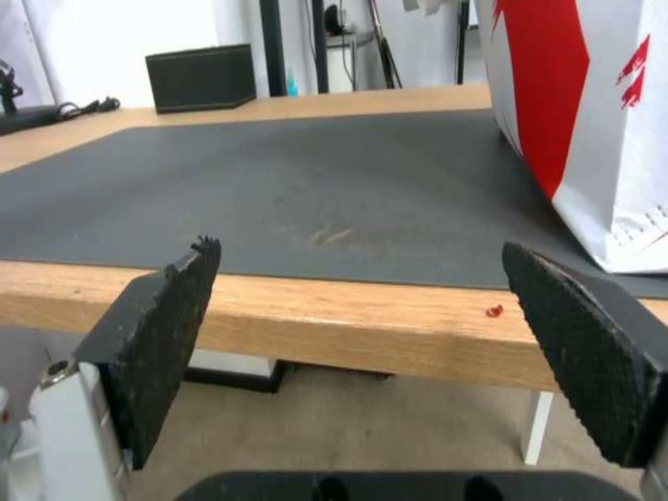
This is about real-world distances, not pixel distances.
Question: Pixel (92, 81) is how far from pixel (155, 331)?
Answer: 1121 millimeters.

Question: Quick check: how far is pixel (49, 154) from pixel (497, 425)?
Answer: 1218 millimeters.

Question: Which is closer: pixel (92, 81), pixel (319, 378)?
Answer: Pixel (92, 81).

